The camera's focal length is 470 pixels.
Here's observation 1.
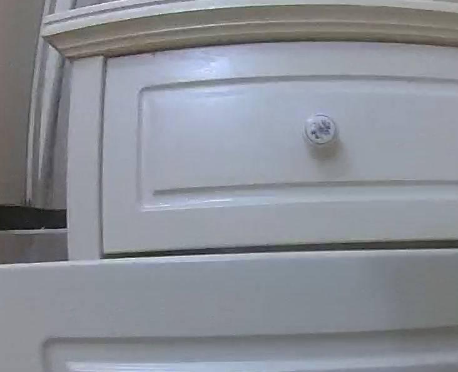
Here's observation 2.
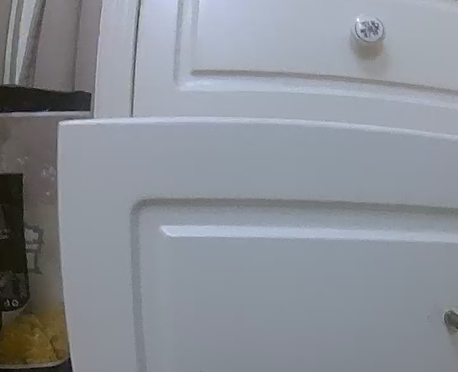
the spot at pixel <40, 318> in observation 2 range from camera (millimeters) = 541
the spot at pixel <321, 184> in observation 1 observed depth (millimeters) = 395
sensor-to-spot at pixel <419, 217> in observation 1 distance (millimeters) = 380
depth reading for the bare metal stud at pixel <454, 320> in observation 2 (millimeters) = 208
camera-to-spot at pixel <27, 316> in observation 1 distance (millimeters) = 214
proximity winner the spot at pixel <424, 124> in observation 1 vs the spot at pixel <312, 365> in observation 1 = spot at pixel <312, 365> in observation 1
